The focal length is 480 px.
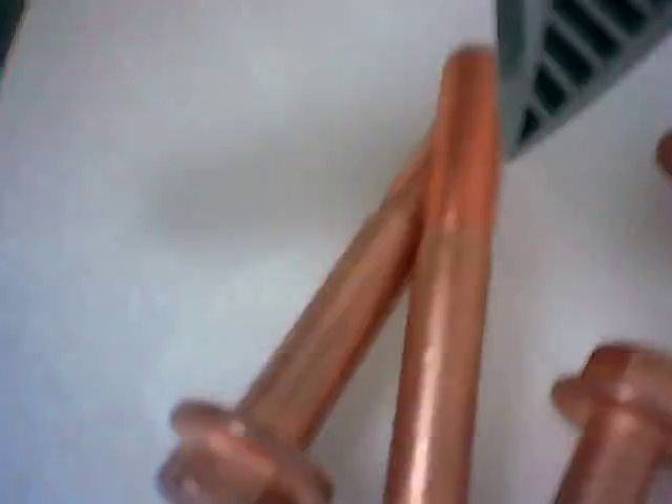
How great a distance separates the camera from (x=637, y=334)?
0.495ft

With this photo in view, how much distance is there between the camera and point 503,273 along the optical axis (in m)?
0.15

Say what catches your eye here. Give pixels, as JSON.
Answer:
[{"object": "bolts", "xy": [453, 274]}]
